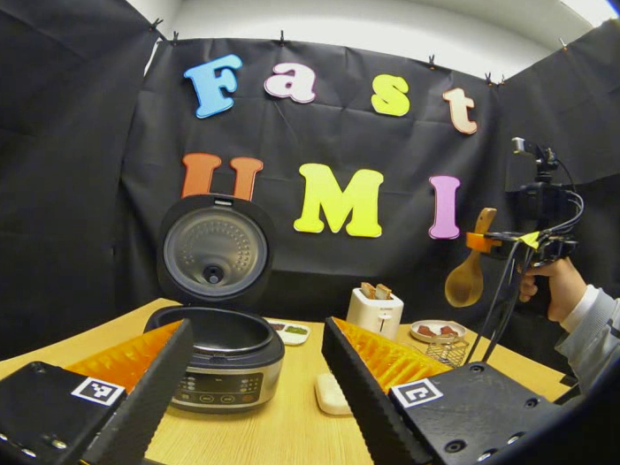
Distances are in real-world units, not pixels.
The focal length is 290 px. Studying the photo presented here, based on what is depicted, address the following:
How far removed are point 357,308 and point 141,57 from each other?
4.611 feet

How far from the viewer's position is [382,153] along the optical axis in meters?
1.124

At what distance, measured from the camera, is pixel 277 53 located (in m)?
1.048

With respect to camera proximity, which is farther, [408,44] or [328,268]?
[408,44]

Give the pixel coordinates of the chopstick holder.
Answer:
[447,352]

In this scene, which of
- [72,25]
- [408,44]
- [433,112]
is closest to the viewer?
[72,25]

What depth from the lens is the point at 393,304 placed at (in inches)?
28.64

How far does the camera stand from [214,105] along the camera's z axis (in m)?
1.022

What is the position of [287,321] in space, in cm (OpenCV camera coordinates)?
(-6.6, 34.6, 91.9)

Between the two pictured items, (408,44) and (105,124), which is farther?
(408,44)

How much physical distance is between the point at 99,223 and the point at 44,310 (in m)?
0.450

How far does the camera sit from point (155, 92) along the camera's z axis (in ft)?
3.092

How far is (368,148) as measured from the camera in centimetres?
111.3

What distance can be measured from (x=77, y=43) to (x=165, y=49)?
1.703ft

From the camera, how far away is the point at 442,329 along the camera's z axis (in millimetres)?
846

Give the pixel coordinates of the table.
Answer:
(271, 432)

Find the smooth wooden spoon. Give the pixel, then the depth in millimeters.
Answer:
[466,271], 459 millimeters

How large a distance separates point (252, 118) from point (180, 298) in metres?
0.874

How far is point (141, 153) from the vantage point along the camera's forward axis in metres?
0.939

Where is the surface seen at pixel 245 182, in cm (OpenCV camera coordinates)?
(-24.6, -21.6, 104.5)

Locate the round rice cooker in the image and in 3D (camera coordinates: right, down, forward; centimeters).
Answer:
(220, 357), at (-11.4, 19.9, 33.9)
